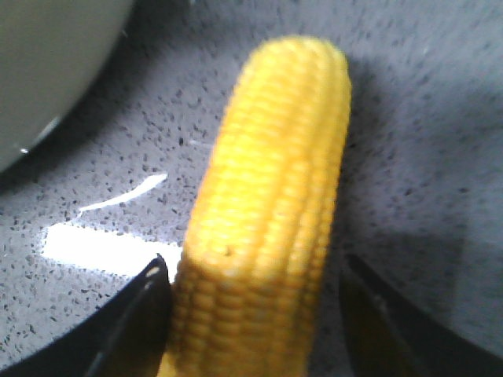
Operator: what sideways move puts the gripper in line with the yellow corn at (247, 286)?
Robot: 0.3 cm left
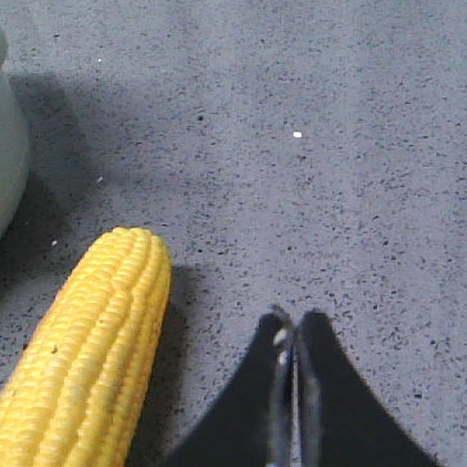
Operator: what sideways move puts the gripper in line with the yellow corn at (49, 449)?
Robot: 7.4 cm left
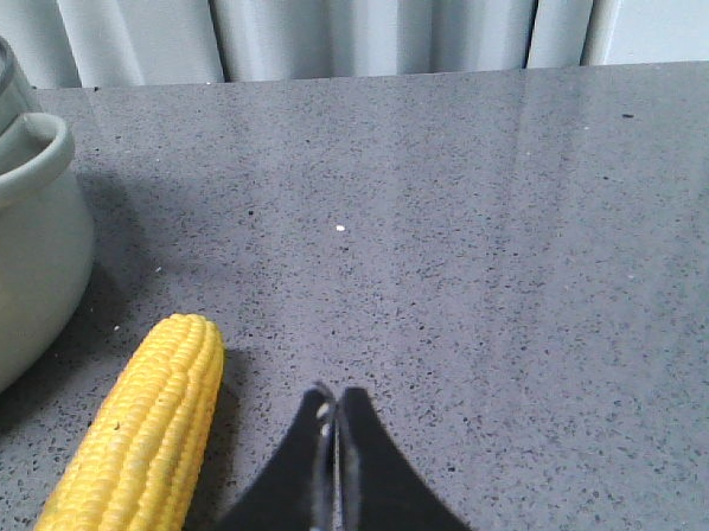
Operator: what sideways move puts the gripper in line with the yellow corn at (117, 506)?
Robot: 7.3 cm left
